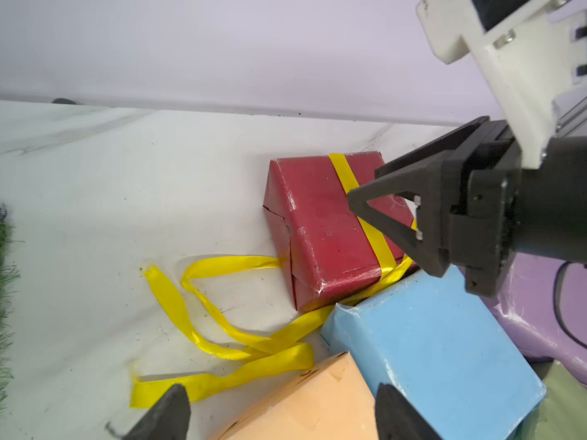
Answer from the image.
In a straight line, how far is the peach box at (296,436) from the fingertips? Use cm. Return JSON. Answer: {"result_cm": 11.8}
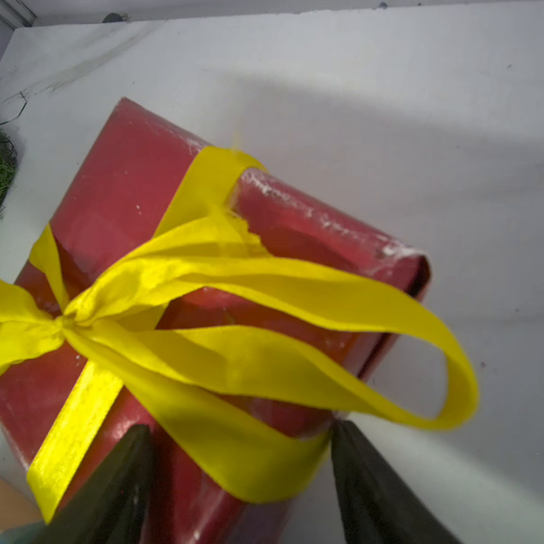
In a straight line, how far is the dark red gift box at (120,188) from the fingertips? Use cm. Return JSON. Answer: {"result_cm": 9.4}
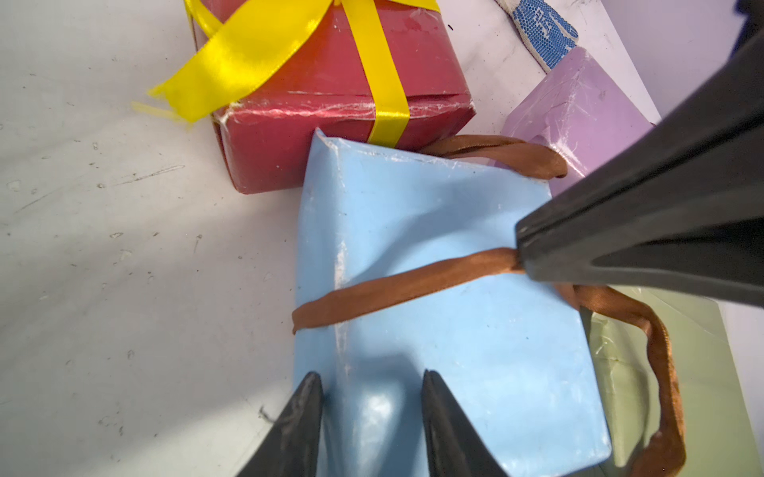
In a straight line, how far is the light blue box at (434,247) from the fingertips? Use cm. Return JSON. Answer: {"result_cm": 5.5}
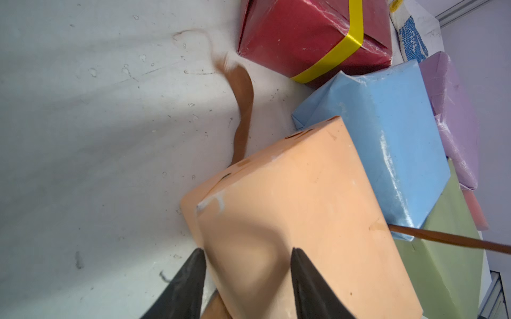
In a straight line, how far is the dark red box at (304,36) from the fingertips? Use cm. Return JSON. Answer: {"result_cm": 15.5}
